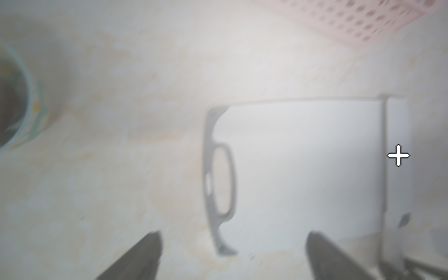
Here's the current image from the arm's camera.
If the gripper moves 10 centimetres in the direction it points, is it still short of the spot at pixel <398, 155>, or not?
yes
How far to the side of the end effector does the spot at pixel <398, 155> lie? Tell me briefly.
28.7 centimetres to the right, approximately.
